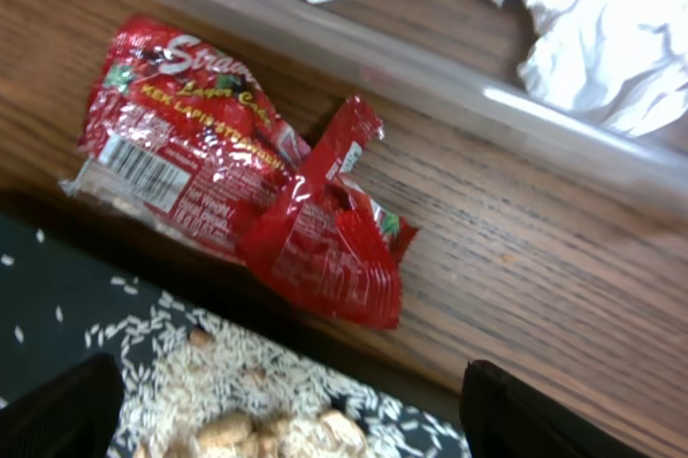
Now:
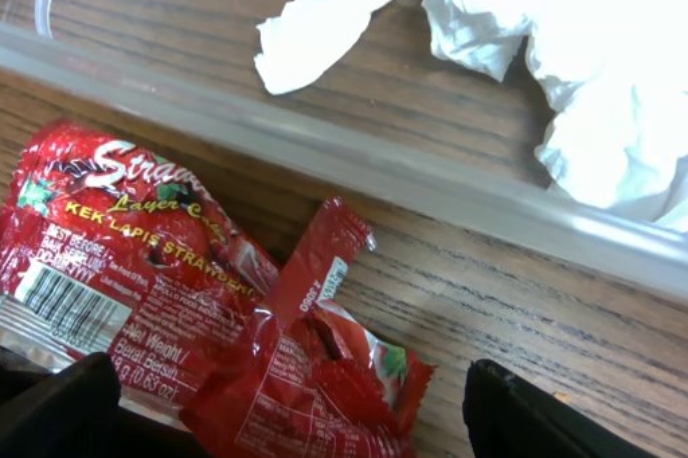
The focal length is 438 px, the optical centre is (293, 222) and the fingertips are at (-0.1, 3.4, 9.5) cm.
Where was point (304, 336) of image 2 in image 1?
[326, 199]
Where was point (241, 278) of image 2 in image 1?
[278, 154]
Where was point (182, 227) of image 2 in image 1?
[232, 112]
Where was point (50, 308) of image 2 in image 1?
[128, 170]
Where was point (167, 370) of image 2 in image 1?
[218, 222]
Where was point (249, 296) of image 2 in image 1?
[282, 170]
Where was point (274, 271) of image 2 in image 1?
[308, 148]
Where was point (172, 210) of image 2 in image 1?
[226, 97]
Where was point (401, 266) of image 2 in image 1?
[401, 154]
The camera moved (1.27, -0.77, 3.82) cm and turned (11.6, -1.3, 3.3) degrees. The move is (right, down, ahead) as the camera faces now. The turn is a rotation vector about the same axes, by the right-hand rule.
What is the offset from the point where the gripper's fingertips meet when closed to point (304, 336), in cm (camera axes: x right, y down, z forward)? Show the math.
Match in image 1: (326, 199)
Lens distortion: small
With the camera's turn undone = (326, 199) rotated by (-11.6, 1.3, -3.3) degrees = (338, 286)
Parallax in y = 286 - 336 = -50 px
Pixels from centre = 286 - 222 = 64 px
Depth = (focal length * move down - pixels from centre * move ahead) / parallax = (438 * (-0.77) - 64 * 3.82) / (-50) = (-337.26 - 244.48) / (-50) = -581.74 / (-50) = 11.6 cm
Right of the camera = (x - centre x) * depth / focal length = (304 - 293) * 11.6 / 438 = 0.3 cm
Down from the camera = (y - centre y) * depth / focal length = (336 - 222) * 11.6 / 438 = 3.0 cm
From the fingertips = (right, down, depth) - fingertips = (0.3, 3.0, 11.6) - (-0.1, 3.4, 9.5) = (0.4, -0.4, 2.1) cm
Would closing now pinch that exact spot? no
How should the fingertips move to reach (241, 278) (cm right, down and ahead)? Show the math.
Match in image 1: (278, 154)
Lens distortion: small
With the camera's turn undone = (278, 154) rotated by (-11.6, 1.3, -3.3) degrees = (287, 244)
Parallax in x = 287 - 241 = 46 px
Pixels from centre = 287 - 293 = -6 px
Depth = (focal length * move right - pixels from centre * move ahead) / parallax = (438 * 1.27 - (-6) * 3.82) / 46 = (556.26 - (-22.92)) / 46 = 579.18 / 46 = 12.6 cm
Right of the camera = (x - centre x) * depth / focal length = (241 - 293) * 12.6 / 438 = -1.5 cm
Down from the camera = (y - centre y) * depth / focal length = (278 - 222) * 12.6 / 438 = 1.6 cm
From the fingertips = (right, down, depth) - fingertips = (-1.5, 1.6, 12.6) - (-0.1, 3.4, 9.5) = (-1.4, -1.8, 3.1) cm
Would closing now pinch that exact spot? no
